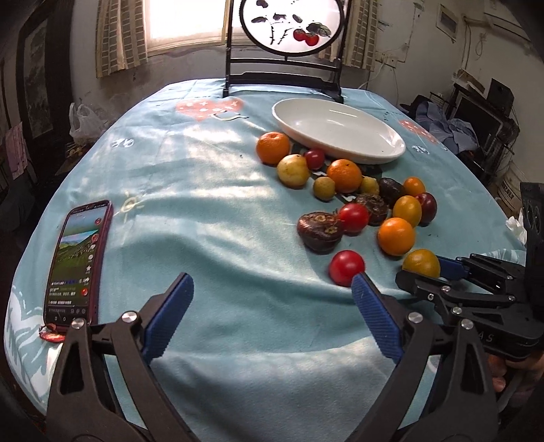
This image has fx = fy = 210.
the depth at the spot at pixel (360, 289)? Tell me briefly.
Roughly 0.099 meters from the viewpoint.

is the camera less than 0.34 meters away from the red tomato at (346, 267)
Yes.

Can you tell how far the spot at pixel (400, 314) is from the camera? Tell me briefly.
0.068 meters, roughly.

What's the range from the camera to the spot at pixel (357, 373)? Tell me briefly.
I'd estimate 0.095 meters.

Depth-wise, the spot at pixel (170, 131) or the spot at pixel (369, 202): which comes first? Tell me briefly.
The spot at pixel (369, 202) is in front.

